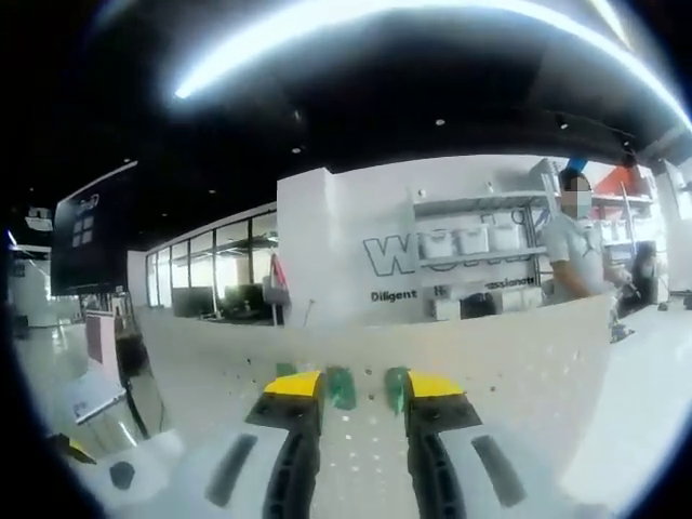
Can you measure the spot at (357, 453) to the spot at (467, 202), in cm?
236.1 cm
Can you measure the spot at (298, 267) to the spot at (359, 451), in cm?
270.3 cm
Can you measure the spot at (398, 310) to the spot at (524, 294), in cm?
151.2 cm
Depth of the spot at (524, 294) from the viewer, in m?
2.042 m
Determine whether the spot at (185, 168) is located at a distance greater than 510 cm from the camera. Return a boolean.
false
